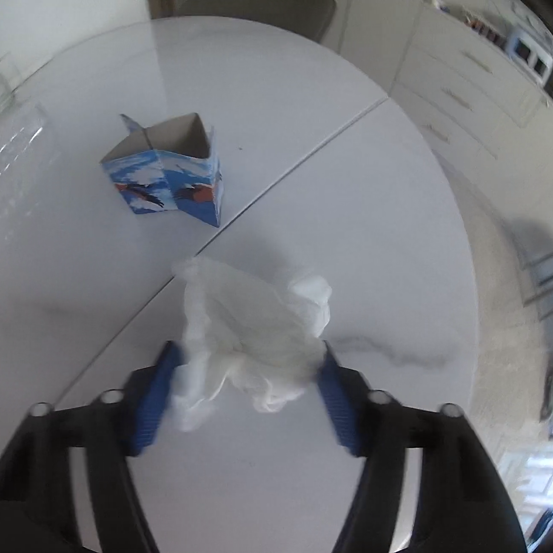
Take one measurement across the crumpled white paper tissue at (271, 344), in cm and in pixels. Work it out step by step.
Physical span ≈ 5.8 cm
Edges: (181, 343), (325, 346)
Span in pixels = √((325 - 181)² + (346 - 343)²) = 144 px
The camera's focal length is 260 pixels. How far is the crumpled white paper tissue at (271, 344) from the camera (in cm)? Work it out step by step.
Depth = focal length × physical span / span in pixels = 260 × 5.8 / 144 = 10.5 cm
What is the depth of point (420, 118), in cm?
110.7
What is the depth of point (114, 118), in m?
0.20
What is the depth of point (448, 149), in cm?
111.3
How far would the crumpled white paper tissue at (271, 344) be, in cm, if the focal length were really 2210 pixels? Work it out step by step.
Depth = focal length × physical span / span in pixels = 2210 × 5.8 / 144 = 89.0 cm
